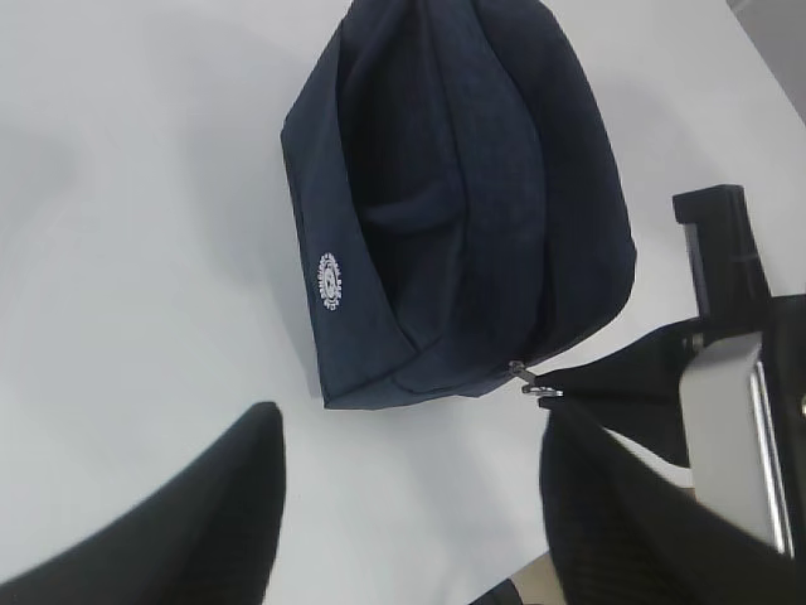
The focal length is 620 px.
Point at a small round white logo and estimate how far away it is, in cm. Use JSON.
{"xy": [329, 274], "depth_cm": 35.2}
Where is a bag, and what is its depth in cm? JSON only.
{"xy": [494, 232], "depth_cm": 25.5}
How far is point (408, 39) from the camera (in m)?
0.283
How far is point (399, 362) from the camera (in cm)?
29.6
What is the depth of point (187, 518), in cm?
7.8
